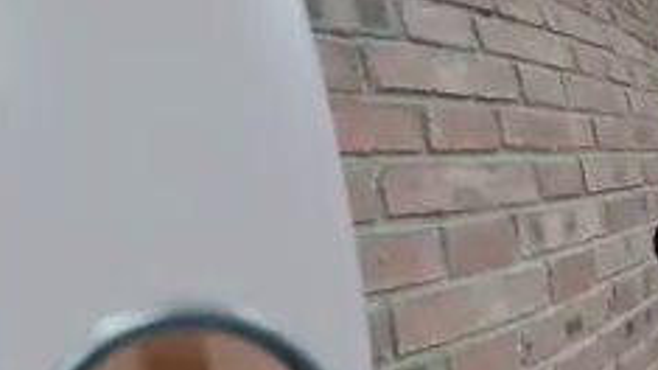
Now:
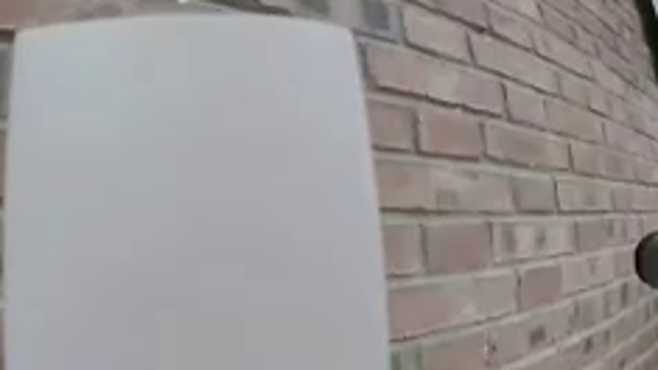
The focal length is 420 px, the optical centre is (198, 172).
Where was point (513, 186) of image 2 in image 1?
[536, 173]
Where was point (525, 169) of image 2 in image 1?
[547, 153]
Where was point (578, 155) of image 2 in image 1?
[603, 130]
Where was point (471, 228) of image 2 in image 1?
[494, 223]
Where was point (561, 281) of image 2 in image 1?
[595, 266]
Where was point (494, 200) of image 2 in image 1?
[516, 191]
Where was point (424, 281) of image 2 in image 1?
[448, 285]
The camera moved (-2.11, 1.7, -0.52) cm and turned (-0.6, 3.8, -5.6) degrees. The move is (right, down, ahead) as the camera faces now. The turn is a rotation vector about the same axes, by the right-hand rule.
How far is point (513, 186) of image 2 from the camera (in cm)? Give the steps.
Match in image 1: (536, 173)
Lens distortion: too large to triangulate
Depth ≈ 45.2 cm
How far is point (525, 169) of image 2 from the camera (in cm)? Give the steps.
Match in image 1: (547, 153)
Lens distortion: too large to triangulate
Depth ≈ 46.7 cm
